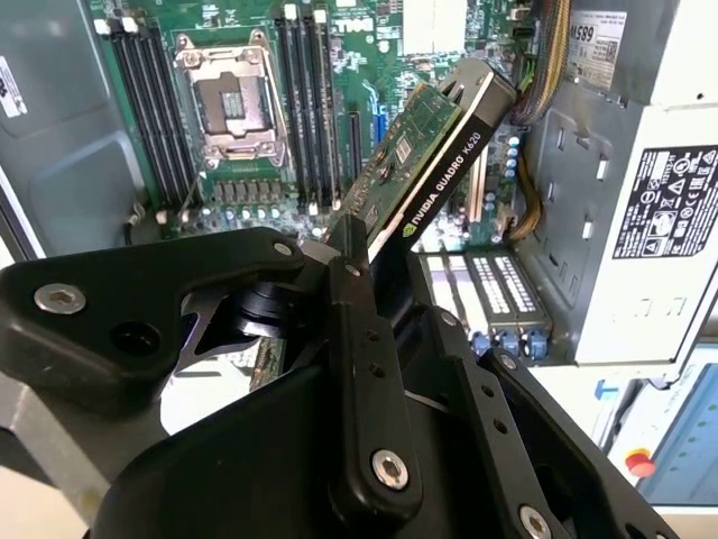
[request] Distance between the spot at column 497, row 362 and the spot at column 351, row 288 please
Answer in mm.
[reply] 40 millimeters.
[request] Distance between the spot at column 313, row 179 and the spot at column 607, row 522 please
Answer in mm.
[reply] 339 millimeters.
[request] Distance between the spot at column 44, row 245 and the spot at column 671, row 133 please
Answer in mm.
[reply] 347 millimeters.
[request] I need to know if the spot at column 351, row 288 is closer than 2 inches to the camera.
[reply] No.
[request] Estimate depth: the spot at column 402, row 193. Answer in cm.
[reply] 14.2 centimeters.
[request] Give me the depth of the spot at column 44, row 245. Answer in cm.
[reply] 25.8 centimeters.
